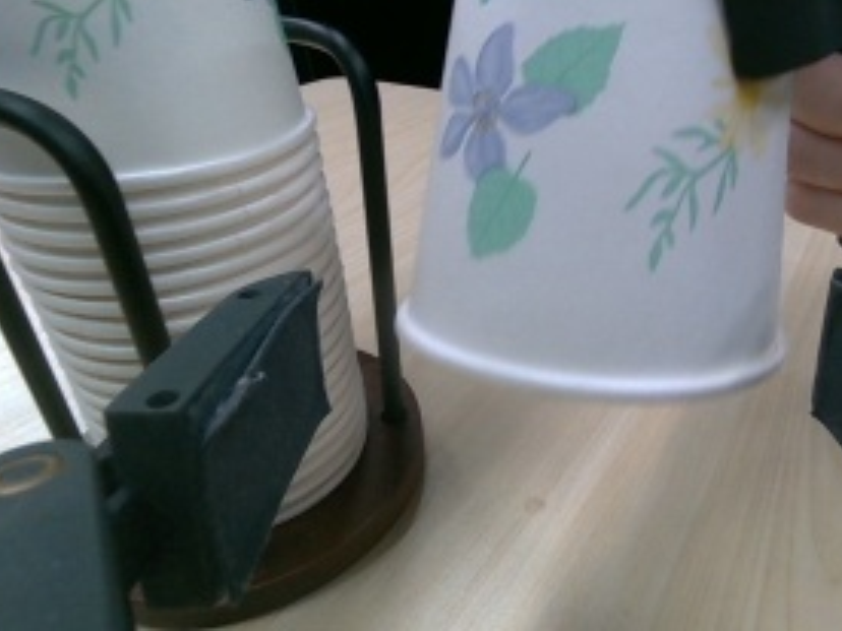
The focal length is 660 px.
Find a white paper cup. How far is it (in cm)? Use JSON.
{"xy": [599, 281], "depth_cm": 9.7}
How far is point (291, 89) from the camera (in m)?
0.152
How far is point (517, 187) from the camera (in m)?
0.098
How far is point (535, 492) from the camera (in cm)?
20.3
